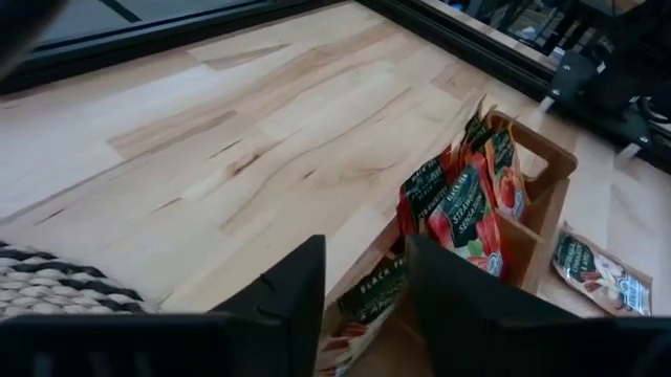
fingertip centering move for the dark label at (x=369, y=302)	right by 0.001m / down by 0.019m
